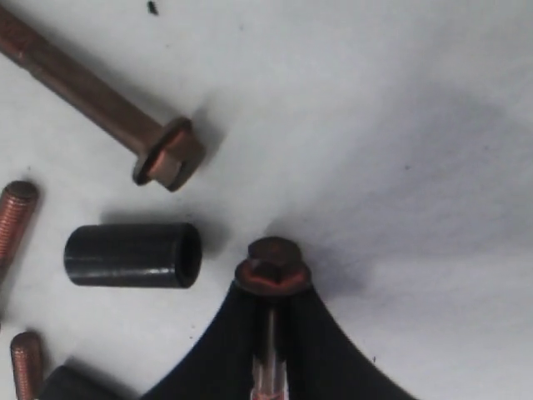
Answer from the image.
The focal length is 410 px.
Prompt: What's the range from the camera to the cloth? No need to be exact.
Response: About 10 cm

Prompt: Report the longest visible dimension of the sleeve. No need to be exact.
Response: About 4 cm

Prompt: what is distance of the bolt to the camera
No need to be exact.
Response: About 10 cm

